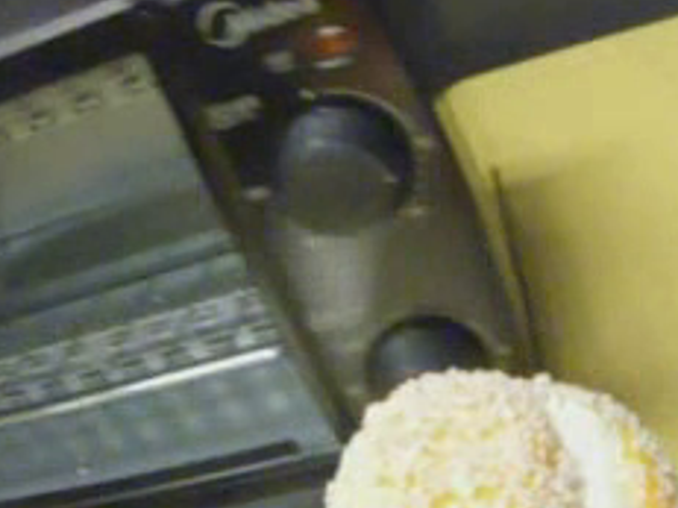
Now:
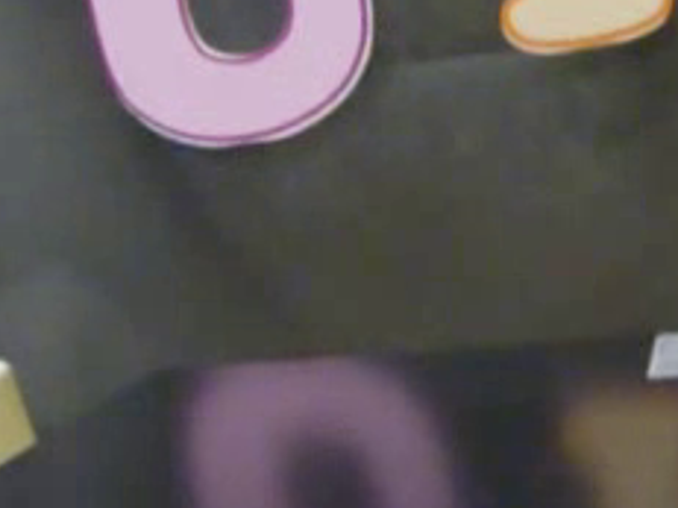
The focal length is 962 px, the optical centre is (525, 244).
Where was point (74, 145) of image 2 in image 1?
out of view
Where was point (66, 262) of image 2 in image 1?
out of view
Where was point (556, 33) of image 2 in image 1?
out of view
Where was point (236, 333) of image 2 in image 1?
out of view
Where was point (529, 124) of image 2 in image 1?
out of view
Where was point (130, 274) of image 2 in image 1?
out of view
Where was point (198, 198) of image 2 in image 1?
out of view
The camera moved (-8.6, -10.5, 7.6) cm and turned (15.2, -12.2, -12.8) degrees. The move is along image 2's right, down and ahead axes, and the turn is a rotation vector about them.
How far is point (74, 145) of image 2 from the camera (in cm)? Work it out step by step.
In image 1: out of view, so can't triangulate
Depth ≈ 75.0 cm
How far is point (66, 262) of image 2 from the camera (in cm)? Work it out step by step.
In image 1: out of view, so can't triangulate
Depth ≈ 77.7 cm
